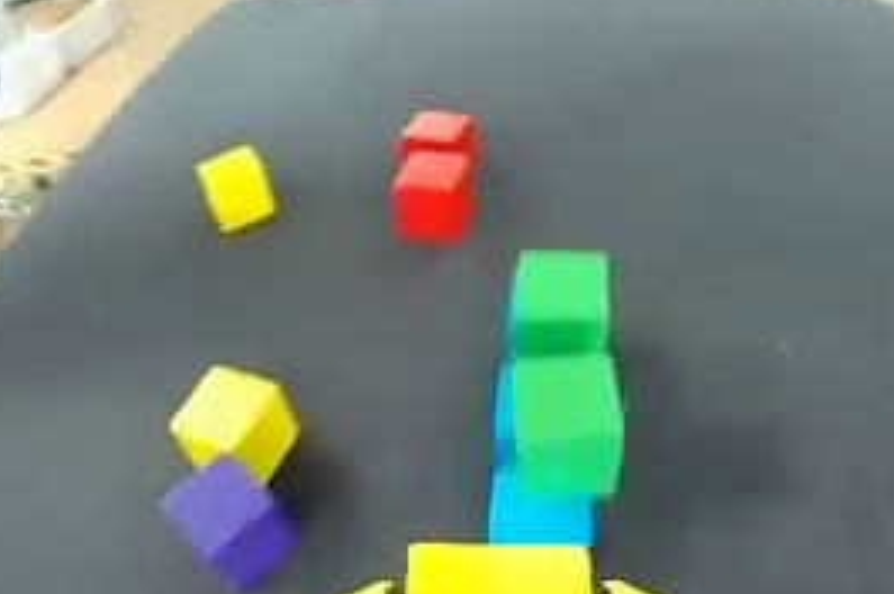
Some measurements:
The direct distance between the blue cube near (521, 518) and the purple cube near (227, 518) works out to 9.2 cm.
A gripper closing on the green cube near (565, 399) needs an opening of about 2.9 cm.
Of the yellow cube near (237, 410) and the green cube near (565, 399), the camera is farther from the yellow cube.
